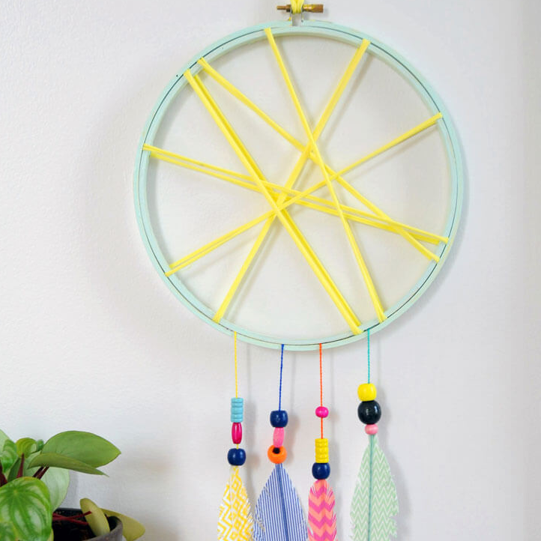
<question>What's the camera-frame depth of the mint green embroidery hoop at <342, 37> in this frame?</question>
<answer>around 0.791 m</answer>
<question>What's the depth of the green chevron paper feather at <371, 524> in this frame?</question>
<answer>around 0.809 m</answer>
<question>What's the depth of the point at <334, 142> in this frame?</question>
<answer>around 0.810 m</answer>
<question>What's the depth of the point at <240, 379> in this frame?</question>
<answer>around 0.829 m</answer>
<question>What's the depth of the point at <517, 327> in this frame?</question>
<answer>around 0.810 m</answer>
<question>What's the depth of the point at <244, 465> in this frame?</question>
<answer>around 0.834 m</answer>
